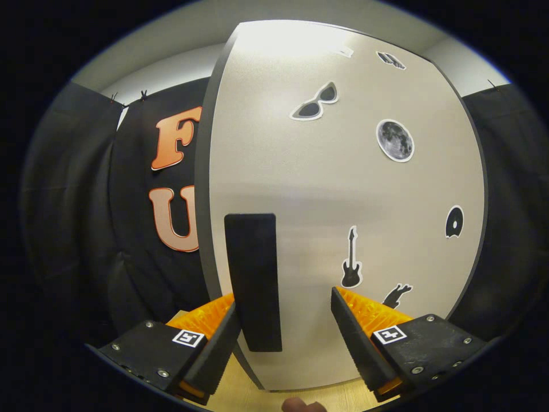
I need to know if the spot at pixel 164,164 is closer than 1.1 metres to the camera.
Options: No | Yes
Yes

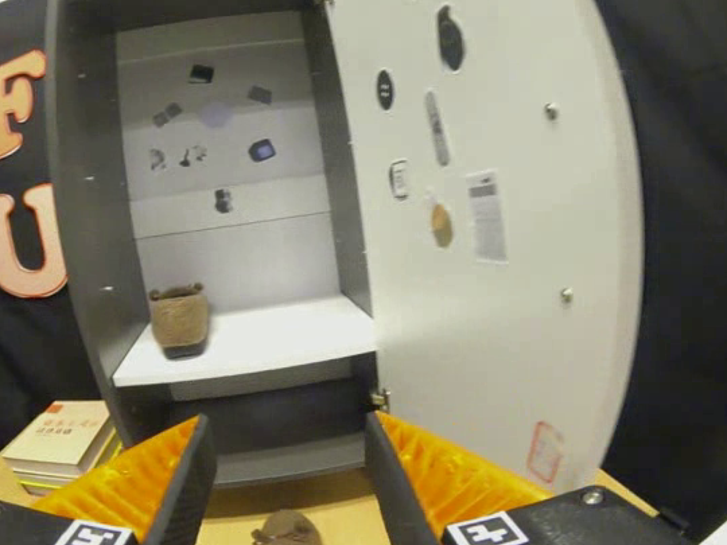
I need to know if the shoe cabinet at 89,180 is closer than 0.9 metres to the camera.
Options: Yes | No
Yes

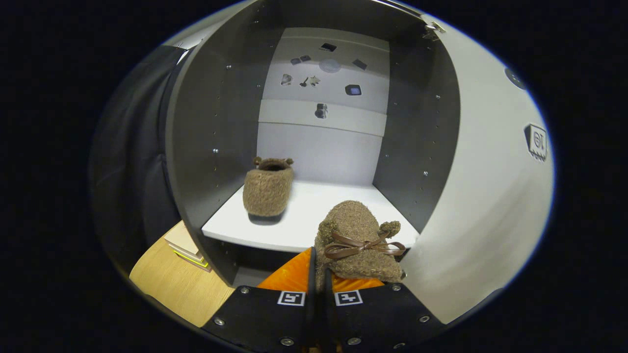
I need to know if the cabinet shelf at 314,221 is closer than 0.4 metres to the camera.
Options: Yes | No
Yes

